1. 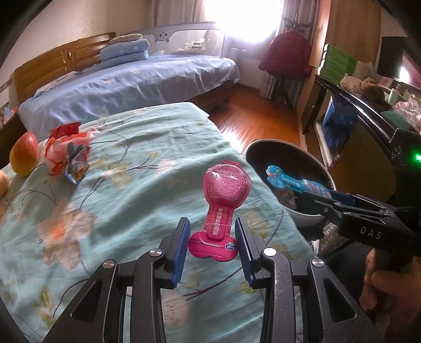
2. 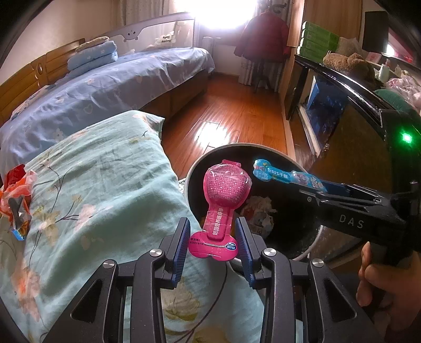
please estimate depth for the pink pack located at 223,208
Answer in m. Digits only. 0.130
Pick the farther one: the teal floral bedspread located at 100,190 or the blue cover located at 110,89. blue cover
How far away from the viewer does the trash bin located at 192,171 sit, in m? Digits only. 0.215
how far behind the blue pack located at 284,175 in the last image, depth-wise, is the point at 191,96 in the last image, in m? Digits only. 1.097
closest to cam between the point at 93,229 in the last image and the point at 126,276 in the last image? point at 126,276 in the last image
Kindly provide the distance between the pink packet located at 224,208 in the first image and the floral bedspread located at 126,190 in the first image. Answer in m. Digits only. 0.129
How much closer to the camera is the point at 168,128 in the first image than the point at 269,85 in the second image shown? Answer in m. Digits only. 1.571
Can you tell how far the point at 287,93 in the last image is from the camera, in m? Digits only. 1.153
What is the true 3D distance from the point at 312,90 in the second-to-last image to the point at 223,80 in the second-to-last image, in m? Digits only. 0.812
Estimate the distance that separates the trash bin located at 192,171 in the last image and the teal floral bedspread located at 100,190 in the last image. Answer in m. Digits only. 0.124
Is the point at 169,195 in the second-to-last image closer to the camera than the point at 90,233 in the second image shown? no
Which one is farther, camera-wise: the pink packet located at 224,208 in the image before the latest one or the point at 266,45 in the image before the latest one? point at 266,45 in the image before the latest one
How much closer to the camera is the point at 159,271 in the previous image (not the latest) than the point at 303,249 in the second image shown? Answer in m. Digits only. 0.099
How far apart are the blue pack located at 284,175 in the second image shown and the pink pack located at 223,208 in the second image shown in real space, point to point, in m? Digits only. 0.090
